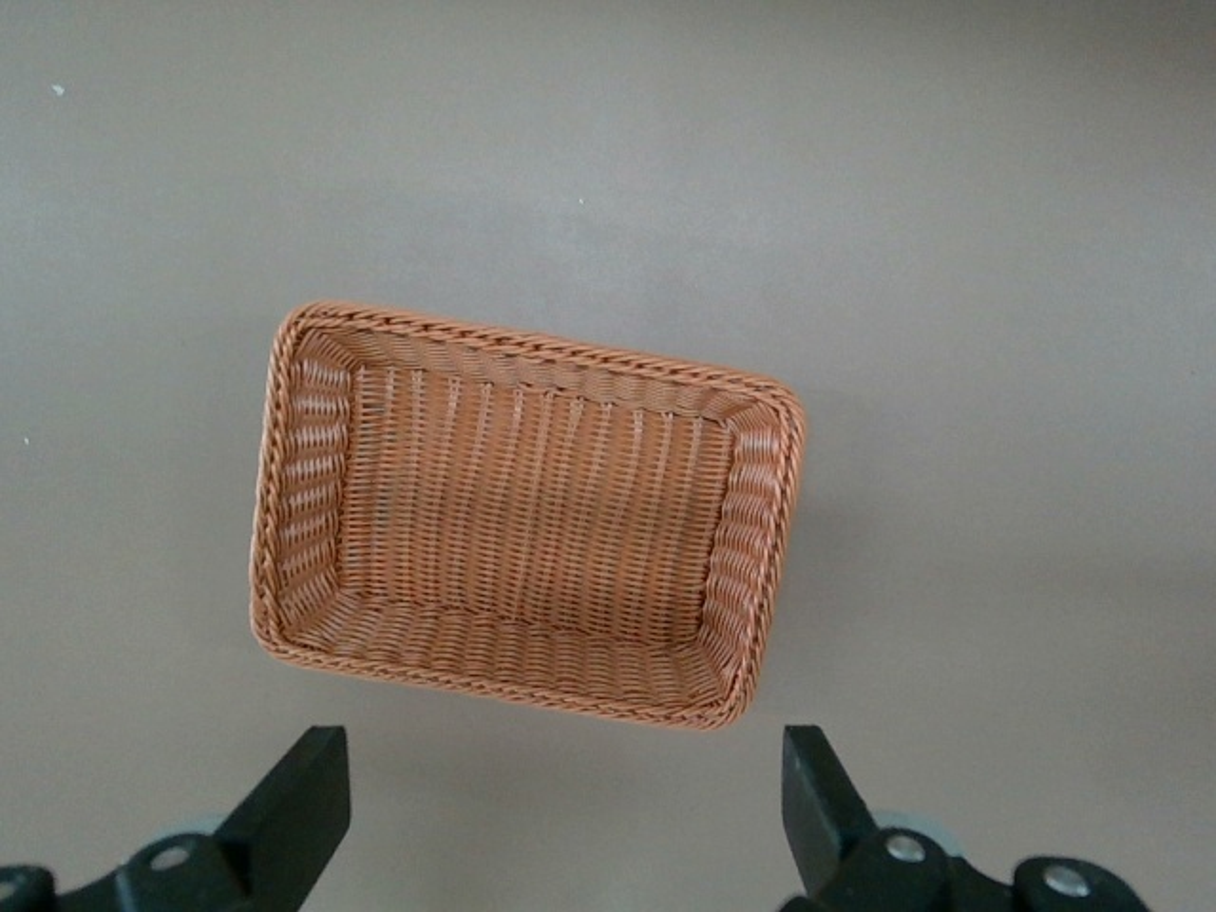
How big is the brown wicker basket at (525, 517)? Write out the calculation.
Physical span ≈ 34.3 cm
Edges: (260, 474), (781, 558)
Apparent span = √((781 - 260)² + (558 - 474)²) = 528 px
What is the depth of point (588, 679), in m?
0.513
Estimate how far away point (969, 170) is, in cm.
51.0
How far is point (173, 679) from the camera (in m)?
0.557
